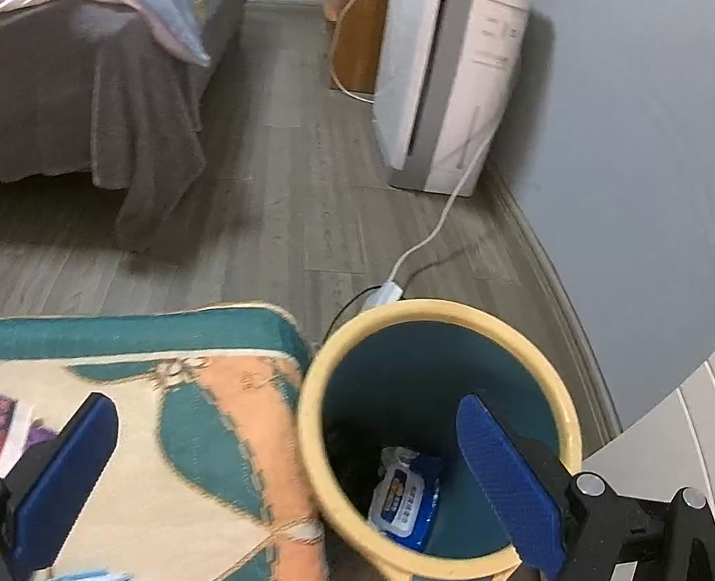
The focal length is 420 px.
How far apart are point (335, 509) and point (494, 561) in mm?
127

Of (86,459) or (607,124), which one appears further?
(607,124)

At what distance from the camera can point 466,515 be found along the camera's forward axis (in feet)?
1.44

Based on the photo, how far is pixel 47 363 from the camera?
0.30m

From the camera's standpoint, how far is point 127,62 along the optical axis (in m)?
0.53

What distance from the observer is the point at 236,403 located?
32.8cm

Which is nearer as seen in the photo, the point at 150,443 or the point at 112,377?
the point at 150,443

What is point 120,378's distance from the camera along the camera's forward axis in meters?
0.32

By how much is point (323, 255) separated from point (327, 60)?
52.42 inches

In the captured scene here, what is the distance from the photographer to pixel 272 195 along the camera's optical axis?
926 millimetres

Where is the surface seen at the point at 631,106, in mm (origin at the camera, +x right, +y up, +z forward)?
(473, 295, 548)

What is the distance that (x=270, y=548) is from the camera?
0.830 ft

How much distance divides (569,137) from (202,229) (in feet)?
2.53

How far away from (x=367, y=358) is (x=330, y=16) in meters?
1.44

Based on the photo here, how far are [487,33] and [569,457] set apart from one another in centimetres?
80.7

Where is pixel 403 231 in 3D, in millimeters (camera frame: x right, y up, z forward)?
(102, 127, 919)

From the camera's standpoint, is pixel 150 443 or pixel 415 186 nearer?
pixel 150 443

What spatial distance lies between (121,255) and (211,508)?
2.025 feet

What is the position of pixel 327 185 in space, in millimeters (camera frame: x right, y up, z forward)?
(-67, 252, 992)

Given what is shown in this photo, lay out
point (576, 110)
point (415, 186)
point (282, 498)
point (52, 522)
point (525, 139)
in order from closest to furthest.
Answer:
point (52, 522)
point (282, 498)
point (576, 110)
point (525, 139)
point (415, 186)

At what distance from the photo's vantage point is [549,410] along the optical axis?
370 mm

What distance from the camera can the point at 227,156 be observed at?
100.9 centimetres

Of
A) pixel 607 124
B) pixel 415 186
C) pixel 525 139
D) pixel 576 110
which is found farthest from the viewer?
pixel 415 186
